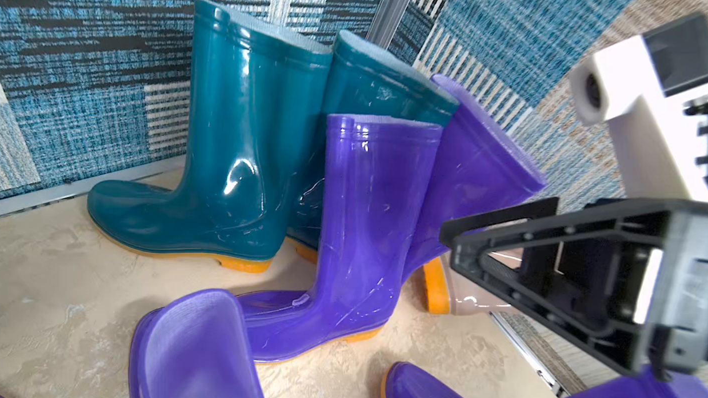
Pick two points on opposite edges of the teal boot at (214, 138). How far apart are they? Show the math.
Physical size ≈ 27.3 cm
Endpoints: (172, 253), (259, 20)
Size in the image = √((259 - 172)² + (253 - 20)²) = 249 px
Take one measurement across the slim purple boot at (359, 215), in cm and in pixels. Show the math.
Physical size ≈ 28.1 cm
Endpoints: (289, 358), (406, 120)
Size in the image = √((406 - 289)² + (358 - 120)²) = 265 px
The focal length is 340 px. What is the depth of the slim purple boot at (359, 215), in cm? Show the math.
Depth = focal length × physical size / size in the image = 340 × 28.1 / 265 = 36.1 cm
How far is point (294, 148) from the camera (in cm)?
36.9
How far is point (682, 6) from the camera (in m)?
0.37
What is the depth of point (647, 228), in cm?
13.1
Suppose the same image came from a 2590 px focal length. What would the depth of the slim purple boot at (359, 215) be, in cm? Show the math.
Depth = focal length × physical size / size in the image = 2590 × 28.1 / 265 = 274.6 cm
